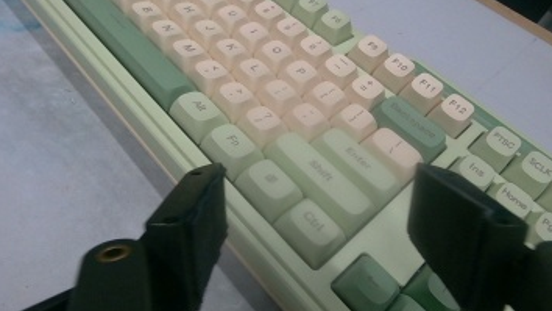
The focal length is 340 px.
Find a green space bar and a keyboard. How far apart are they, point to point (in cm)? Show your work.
Green space bar: pixel (155, 72), depth ≈ 15.3 cm
Keyboard: pixel (244, 80), depth ≈ 16.5 cm
Gap across the image ≈ 3.9 cm
Depth gap = 16.5 − 15.3 = 1.2 cm
Straight-line distance = √(gap across the image² + depth gap²) = √(3.9² + 1.2²) = 4.1 cm
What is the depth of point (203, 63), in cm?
16.2
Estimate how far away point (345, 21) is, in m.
0.20
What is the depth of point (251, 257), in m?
0.13
